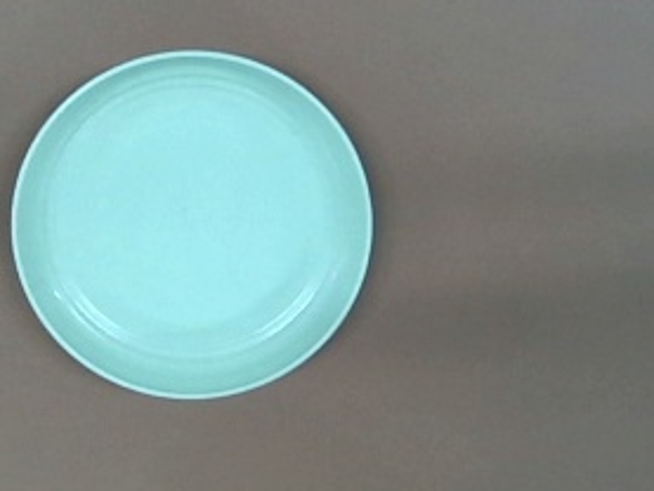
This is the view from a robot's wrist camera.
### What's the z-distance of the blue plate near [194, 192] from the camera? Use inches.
About 20.4 in.

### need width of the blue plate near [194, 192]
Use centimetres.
About 19.8 cm.

